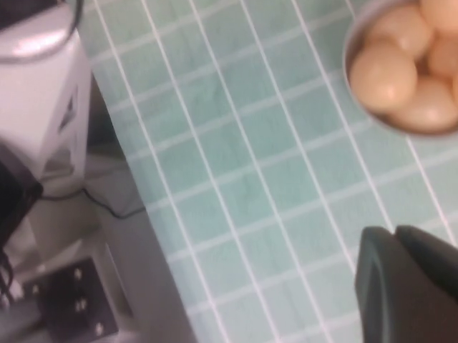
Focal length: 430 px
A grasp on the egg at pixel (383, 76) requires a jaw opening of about 5.1 centimetres.
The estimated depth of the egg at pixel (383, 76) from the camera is 31.1 centimetres.
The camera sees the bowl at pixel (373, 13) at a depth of 32.9 centimetres.
